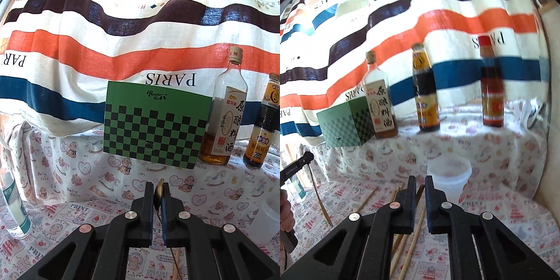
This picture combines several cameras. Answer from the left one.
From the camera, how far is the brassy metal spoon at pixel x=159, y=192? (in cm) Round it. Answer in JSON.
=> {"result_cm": 10}
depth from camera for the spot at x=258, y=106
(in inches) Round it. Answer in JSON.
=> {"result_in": 11}
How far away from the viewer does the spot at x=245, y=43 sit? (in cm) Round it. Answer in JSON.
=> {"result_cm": 22}
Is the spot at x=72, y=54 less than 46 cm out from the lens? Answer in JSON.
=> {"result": true}
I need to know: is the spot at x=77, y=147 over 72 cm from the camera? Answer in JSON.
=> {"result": false}
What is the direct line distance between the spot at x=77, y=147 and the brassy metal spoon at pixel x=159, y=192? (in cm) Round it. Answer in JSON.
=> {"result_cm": 26}
